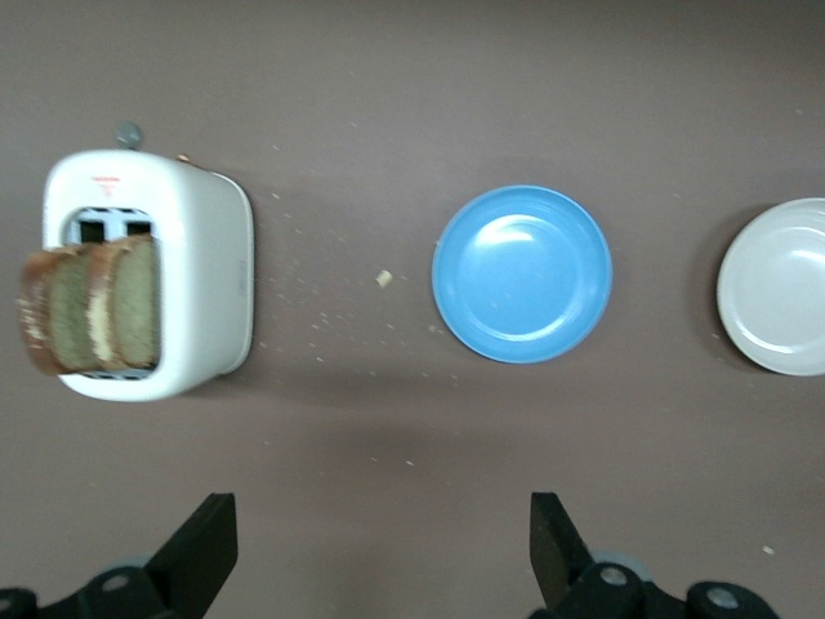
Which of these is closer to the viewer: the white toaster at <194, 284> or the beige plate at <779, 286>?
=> white toaster
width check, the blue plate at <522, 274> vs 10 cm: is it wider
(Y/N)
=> Y.
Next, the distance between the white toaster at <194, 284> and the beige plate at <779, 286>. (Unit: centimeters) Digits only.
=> 61.6
